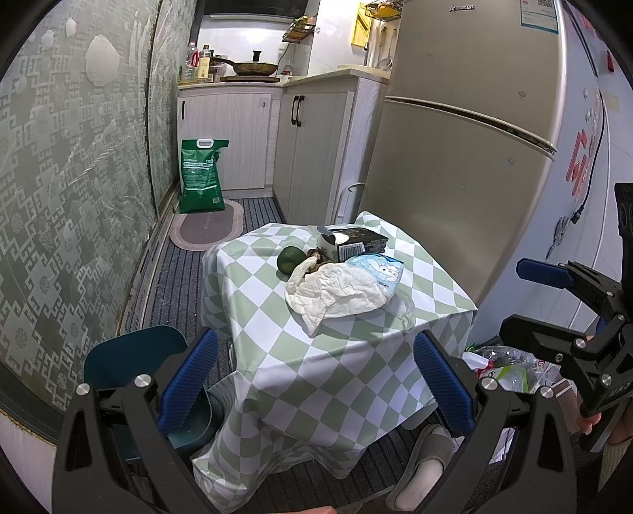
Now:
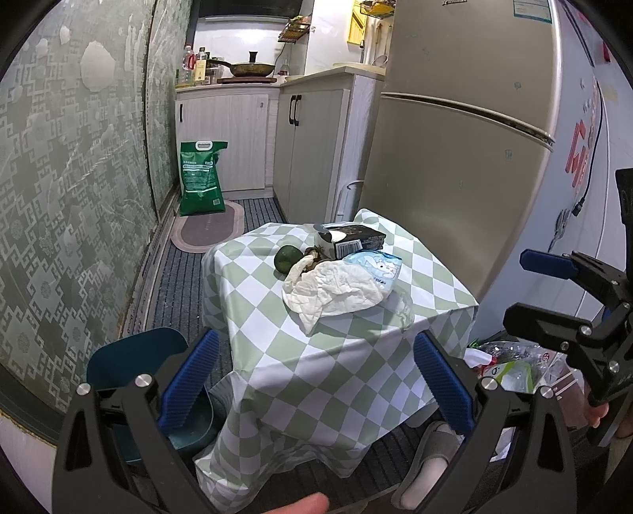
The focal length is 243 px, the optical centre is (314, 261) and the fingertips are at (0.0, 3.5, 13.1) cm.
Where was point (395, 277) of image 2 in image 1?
[397, 281]
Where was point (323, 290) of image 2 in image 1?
[327, 292]
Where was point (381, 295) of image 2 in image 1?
[385, 298]
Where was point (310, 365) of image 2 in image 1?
[313, 366]
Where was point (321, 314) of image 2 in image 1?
[324, 315]
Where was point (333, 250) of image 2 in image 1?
[336, 252]
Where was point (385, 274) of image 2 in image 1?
[387, 277]
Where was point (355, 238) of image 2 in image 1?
[358, 241]
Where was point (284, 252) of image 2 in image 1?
[287, 252]
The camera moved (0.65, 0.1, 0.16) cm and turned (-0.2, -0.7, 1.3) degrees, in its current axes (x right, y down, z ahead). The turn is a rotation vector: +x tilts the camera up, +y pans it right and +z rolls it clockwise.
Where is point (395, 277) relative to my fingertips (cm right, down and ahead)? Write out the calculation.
Match in image 1: (397, 281)
Lens distortion: small
Corrected for the turn = (397, 281) rotated by (0.2, 0.7, -1.3) degrees = (401, 278)
Disparity in x = 401 − 395 = 6 px, too small to triangulate
Depth ≈ 22.2 cm
Right of the camera ≈ 7.7 cm
Down from the camera ≈ 1.5 cm
From the fingertips = (right, down, depth) − fingertips = (7.7, 1.5, 22.2) − (0.0, 3.5, 13.1) = (7.7, -2.0, 9.1) cm
Between the fingers? no
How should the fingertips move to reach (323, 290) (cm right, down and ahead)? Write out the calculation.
Match in image 1: (327, 292)
Lens distortion: small
Corrected for the turn = (327, 292) rotated by (0.2, 0.7, -1.3) degrees = (331, 291)
Disparity in x = 331 − 323 = 8 px, too small to triangulate
Depth ≈ 21.4 cm
Right of the camera = (x − centre x) × depth ÷ focal length = (323 − 314) × 21.4 ÷ 243 = 0.8 cm
Down from the camera = (y − centre y) × depth ÷ focal length = (290 − 261) × 21.4 ÷ 243 = 2.6 cm
From the fingertips = (right, down, depth) − fingertips = (0.8, 2.6, 21.4) − (0.0, 3.5, 13.1) = (0.8, -0.9, 8.3) cm
Between the fingers? no
